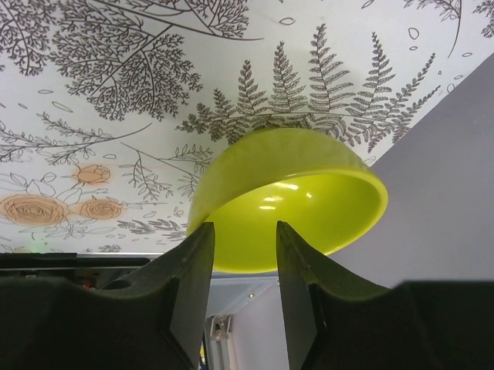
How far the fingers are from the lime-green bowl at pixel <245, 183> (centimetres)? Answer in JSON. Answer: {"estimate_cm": 2.8}
